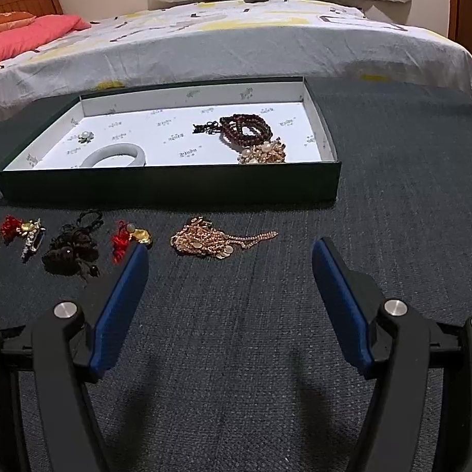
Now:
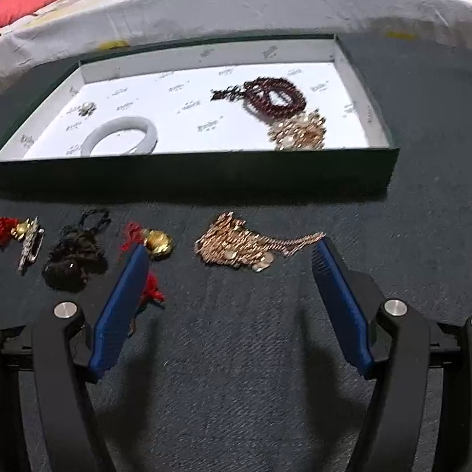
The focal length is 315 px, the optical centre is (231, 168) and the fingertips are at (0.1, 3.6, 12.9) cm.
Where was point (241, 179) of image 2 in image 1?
[212, 190]
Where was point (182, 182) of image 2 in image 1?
[163, 192]
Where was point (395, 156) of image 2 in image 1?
[338, 169]
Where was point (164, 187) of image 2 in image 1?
[149, 196]
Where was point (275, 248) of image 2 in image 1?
[235, 242]
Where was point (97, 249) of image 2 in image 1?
[91, 240]
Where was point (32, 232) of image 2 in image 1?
[35, 229]
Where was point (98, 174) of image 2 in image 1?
[94, 184]
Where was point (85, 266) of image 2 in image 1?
[80, 252]
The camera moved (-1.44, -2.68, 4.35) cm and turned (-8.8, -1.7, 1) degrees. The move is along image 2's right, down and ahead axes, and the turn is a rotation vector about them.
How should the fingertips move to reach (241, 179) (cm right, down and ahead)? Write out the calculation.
Same point in image 1: (212, 190)
Lens distortion: small
Corrected for the turn = (212, 190) rotated by (8.8, 1.7, -1) degrees = (221, 142)
Shift in y = 142 − 179 = -37 px
Pixels from centre = 142 − 168 = -26 px
Depth = (focal length × move down − pixels from centre × move ahead) / shift = (315 × (-2.68) − (-26) × 4.35) / (-37) = (-844.2 − (-113.1)) / (-37) = -731.1 / (-37) = 19.8 cm
Right of the camera = (x − centre x) × depth / focal length = (241 − 231) × 19.8 / 315 = 0.6 cm
Down from the camera = (y − centre y) × depth / focal length = (179 − 168) × 19.8 / 315 = 0.7 cm
Offset = (right, down, depth) − fingertips = (0.6, 0.7, 19.8) − (0.1, 3.6, 12.9) = (0.5, -2.9, 6.9) cm
Would the fingertips close on that exact spot? no
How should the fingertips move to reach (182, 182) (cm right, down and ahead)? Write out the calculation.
Same point in image 1: (163, 192)
Lens distortion: small
Corrected for the turn = (163, 192) rotated by (8.8, 1.7, -1) degrees = (173, 145)
Shift in y = 145 − 182 = -37 px
Pixels from centre = 145 − 168 = -23 px
Depth = (focal length × move down − pixels from centre × move ahead) / shift = (315 × (-2.68) − (-23) × 4.35) / (-37) = (-844.2 − (-100.05)) / (-37) = -744.15 / (-37) = 20.1 cm
Right of the camera = (x − centre x) × depth / focal length = (182 − 231) × 20.1 / 315 = -3.1 cm
Down from the camera = (y − centre y) × depth / focal length = (182 − 168) × 20.1 / 315 = 0.9 cm
Offset = (right, down, depth) − fingertips = (-3.1, 0.9, 20.1) − (0.1, 3.6, 12.9) = (-3.2, -2.7, 7.2) cm
Would the fingertips close on that exact spot? no
